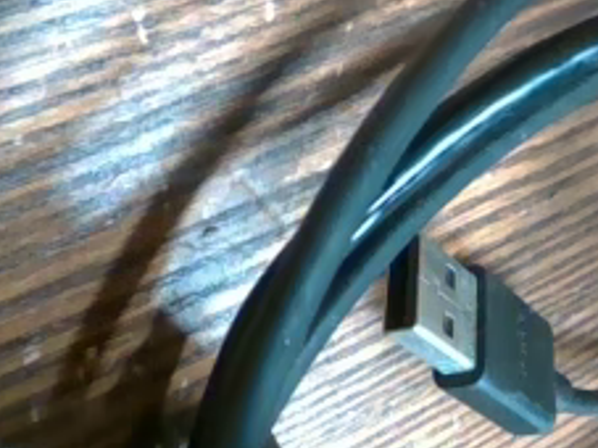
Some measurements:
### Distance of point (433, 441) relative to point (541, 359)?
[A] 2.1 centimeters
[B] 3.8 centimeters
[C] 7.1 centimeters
A

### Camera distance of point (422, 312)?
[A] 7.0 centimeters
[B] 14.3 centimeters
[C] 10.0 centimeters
C

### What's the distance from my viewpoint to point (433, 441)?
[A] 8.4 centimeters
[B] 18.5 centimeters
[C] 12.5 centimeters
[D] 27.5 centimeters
C

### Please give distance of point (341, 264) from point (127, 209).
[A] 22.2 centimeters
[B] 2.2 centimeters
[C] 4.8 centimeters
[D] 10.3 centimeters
B

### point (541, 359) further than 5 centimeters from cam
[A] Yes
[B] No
A

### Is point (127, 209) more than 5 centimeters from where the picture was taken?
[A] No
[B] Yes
B

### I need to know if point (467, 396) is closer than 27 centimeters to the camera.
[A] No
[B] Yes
B

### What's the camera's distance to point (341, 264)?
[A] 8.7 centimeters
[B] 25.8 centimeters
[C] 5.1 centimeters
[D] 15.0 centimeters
A

